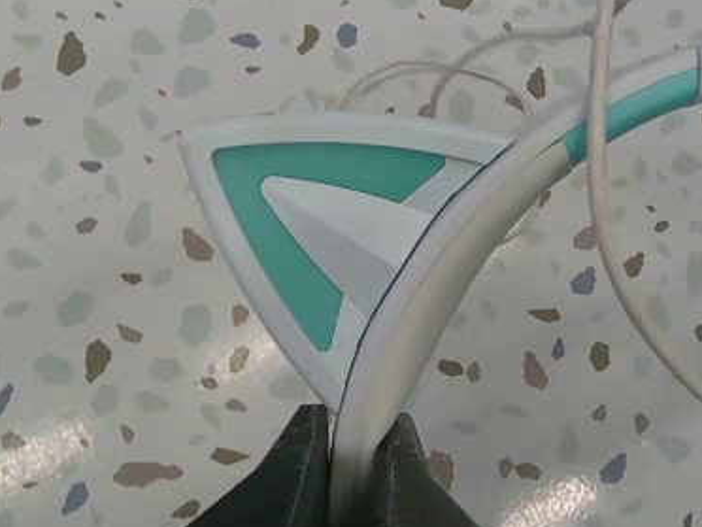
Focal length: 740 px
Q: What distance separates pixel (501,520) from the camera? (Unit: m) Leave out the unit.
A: 0.365
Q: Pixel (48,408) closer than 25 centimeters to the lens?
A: nope
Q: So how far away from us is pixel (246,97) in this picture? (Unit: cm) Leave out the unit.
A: 40.9
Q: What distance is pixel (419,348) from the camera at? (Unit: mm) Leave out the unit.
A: 120
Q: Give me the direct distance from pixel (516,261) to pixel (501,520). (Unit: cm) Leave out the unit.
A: 13.8
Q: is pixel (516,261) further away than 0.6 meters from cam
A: nope
